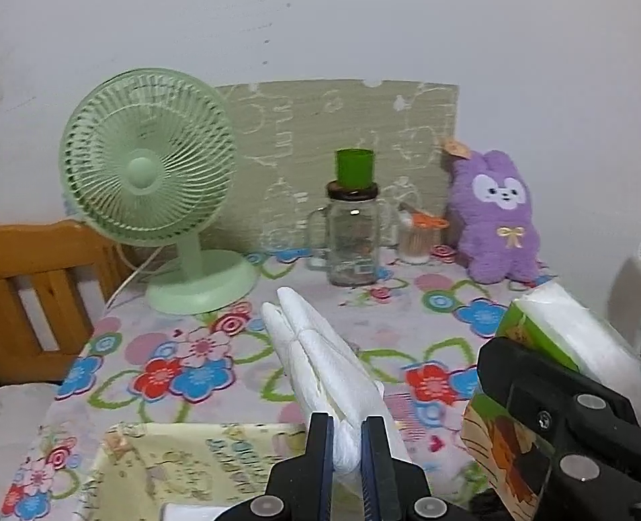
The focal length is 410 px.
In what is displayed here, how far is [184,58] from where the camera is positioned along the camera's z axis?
0.573m

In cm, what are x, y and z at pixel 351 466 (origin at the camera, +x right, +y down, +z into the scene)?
(0.9, 6.0, 10.9)

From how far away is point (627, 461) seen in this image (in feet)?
0.168

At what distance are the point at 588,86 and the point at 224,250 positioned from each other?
0.726 m

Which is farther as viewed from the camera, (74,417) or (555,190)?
(555,190)

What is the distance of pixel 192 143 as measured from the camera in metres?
0.421

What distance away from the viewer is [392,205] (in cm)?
69.9

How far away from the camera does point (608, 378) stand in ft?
0.276

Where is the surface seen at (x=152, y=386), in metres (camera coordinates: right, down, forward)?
(-0.189, 0.134, 0.417)

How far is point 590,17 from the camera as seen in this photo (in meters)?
0.540

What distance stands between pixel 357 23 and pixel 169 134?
1.156ft

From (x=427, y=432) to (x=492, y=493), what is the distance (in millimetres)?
98

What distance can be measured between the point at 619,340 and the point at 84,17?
2.524 feet

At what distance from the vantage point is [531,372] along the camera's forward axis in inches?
3.77

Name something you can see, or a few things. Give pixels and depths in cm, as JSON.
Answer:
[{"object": "pale yellow fabric bin", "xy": [155, 474], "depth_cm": 25.4}, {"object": "green desk fan", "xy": [155, 184], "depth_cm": 42.5}, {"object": "purple plush rabbit", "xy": [498, 219], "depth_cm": 58.0}, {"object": "small cup", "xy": [417, 238], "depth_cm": 63.4}, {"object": "white folded soft pack", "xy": [320, 363], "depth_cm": 13.6}, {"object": "table", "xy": [217, 350], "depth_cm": 47.3}]

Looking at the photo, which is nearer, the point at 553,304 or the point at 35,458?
the point at 553,304

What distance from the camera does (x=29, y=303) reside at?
713 mm

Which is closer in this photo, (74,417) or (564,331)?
(564,331)
